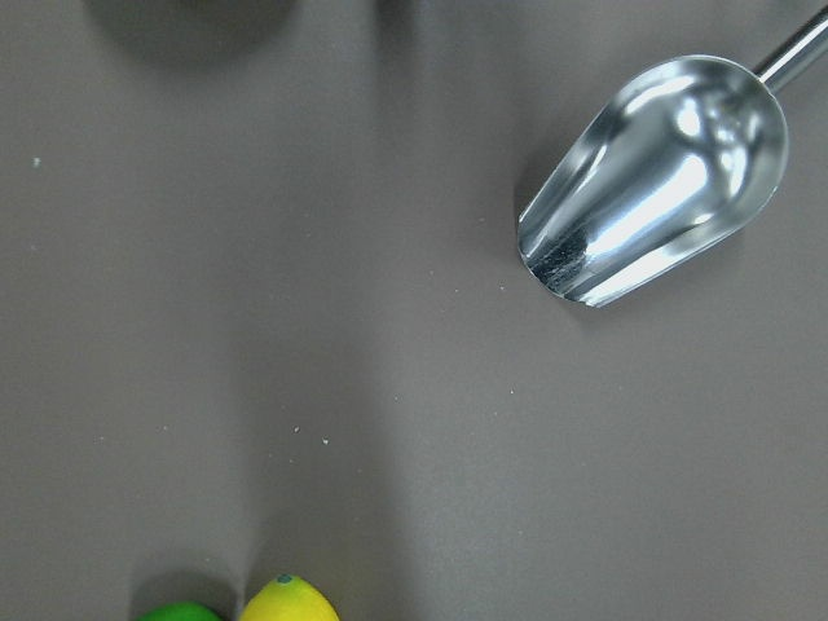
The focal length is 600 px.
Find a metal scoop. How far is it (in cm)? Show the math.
Pixel: (653, 175)
Edges: (640, 73), (731, 233)
Apparent size = √((731 − 640)² + (233 − 73)²) = 184 px
Real size ≈ 10.0 cm
Distance = focal length × real size / apparent size = 600 × 10.0 / 184 = 32.6 cm
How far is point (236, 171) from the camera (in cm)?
36.0
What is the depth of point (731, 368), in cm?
35.4
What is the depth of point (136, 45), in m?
0.359
